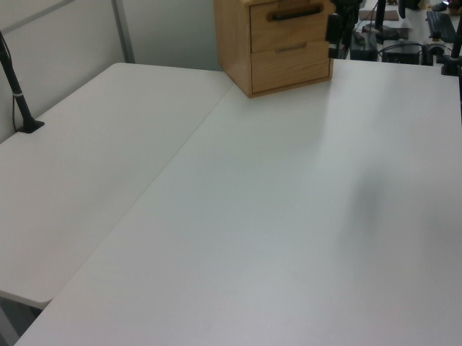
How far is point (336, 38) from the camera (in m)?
0.96
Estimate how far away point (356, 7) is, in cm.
102.9
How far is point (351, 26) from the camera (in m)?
1.04
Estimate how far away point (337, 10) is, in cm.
96.4
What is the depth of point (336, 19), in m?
0.94
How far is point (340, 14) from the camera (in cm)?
96.0
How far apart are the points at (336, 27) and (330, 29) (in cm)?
1.4
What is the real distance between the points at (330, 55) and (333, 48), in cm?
1.8
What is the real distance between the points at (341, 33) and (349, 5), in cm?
6.0
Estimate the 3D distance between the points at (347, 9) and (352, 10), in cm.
3.2
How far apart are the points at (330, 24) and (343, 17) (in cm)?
4.0
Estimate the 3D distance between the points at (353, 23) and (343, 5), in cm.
8.8
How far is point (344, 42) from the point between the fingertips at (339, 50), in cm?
4.4
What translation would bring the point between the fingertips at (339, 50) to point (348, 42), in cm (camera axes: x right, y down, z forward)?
2.7, -2.6, 2.4
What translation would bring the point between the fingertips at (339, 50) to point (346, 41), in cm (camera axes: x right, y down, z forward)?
2.3, -3.0, 2.4
